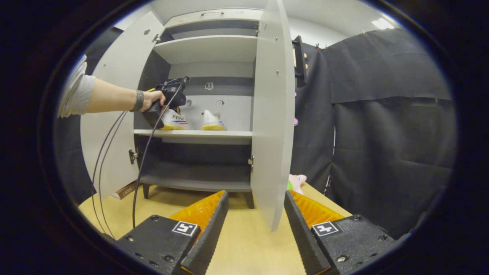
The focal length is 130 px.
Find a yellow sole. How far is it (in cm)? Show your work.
Pixel: (213, 127)
Opposite edges: (201, 127), (223, 127)
Apparent size = 223 − 201 = 22 px
Real size ≈ 7.4 cm
Distance from the camera = focal length × real size / apparent size = 130 × 7.4 / 22 = 43.7 cm
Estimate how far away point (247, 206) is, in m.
0.47
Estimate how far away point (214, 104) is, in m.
0.66
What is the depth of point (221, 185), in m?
0.42
